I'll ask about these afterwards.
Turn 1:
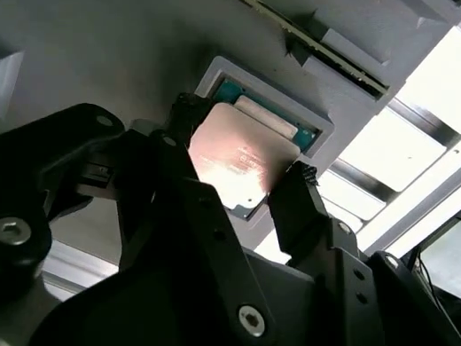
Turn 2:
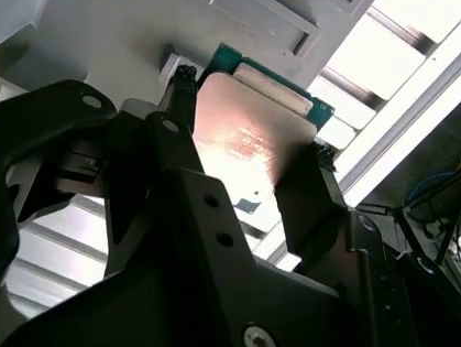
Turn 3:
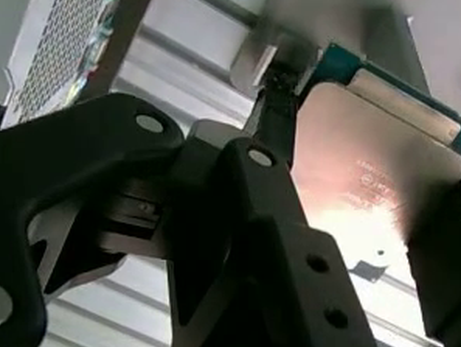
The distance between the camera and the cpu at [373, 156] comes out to 14 centimetres.
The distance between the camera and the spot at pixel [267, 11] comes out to 37 centimetres.
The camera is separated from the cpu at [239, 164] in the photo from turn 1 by 15 centimetres.
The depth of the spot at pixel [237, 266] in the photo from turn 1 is 7 centimetres.
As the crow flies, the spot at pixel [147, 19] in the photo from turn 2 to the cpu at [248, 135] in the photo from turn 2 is 11 centimetres.
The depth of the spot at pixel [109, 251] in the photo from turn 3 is 11 centimetres.
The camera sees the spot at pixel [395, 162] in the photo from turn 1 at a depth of 18 centimetres.
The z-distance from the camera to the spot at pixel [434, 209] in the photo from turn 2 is 129 centimetres.
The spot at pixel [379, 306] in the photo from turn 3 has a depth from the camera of 47 centimetres.
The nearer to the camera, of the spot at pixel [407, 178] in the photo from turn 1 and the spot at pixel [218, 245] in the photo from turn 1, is the spot at pixel [218, 245] in the photo from turn 1.
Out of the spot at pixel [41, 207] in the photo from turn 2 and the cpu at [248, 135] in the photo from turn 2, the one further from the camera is the cpu at [248, 135] in the photo from turn 2.
